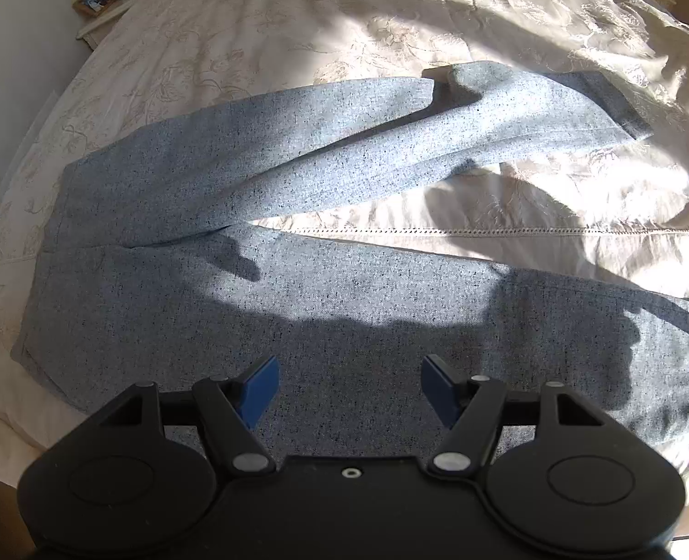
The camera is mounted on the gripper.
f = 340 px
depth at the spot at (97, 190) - 12.8 inches.
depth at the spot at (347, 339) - 9.8 inches.
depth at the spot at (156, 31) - 18.3 inches.
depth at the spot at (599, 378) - 8.2 inches.
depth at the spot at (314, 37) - 14.8 inches.
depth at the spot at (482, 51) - 13.5 inches.
